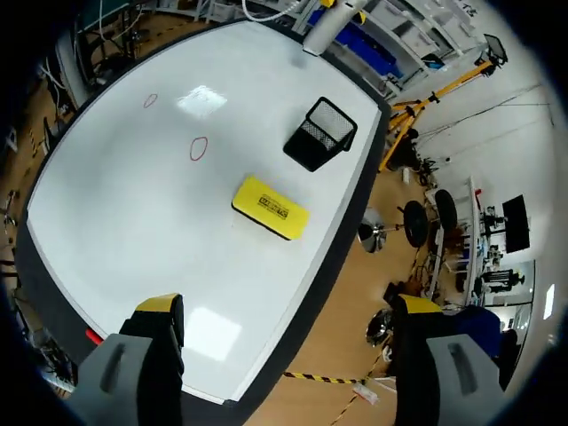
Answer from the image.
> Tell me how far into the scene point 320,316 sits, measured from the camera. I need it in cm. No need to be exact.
115 centimeters
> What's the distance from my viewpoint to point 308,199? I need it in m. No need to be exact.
0.32 meters
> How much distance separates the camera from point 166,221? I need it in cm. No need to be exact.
22 centimeters
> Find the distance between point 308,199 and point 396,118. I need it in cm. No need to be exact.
176 centimeters
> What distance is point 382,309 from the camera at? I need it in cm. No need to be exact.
137 centimeters
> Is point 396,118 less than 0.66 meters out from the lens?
no
